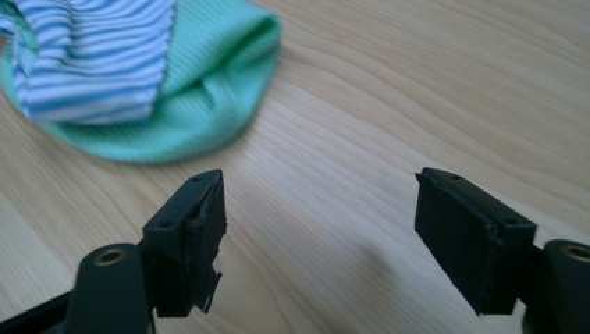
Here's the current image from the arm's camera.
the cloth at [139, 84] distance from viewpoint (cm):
13.5
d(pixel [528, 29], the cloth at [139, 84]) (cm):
23.0
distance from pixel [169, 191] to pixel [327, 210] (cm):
7.0
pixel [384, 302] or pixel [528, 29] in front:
pixel [384, 302]
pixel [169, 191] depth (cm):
13.4
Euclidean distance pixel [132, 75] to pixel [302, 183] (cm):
9.2
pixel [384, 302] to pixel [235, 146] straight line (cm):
9.2
